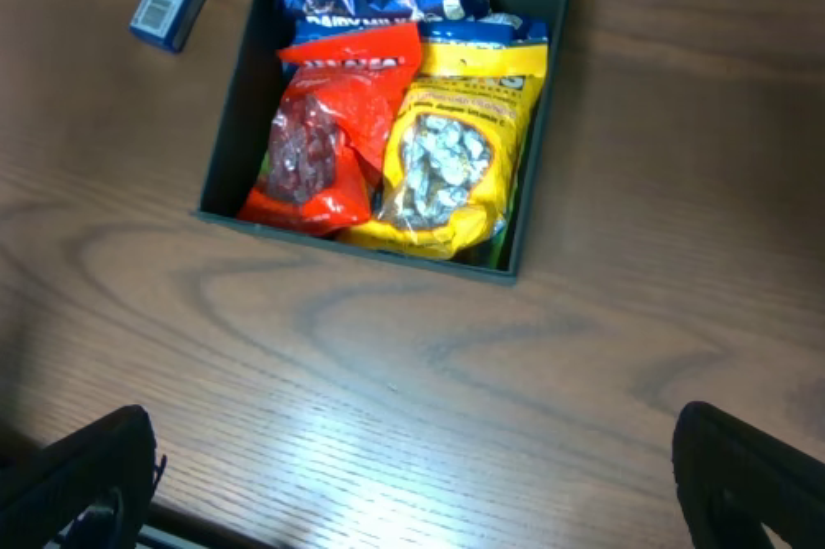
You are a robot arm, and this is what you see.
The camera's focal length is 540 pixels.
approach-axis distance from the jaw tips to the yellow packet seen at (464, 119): 253 millimeters
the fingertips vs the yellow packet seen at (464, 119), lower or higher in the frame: lower
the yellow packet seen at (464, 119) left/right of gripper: right
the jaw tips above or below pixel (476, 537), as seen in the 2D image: above
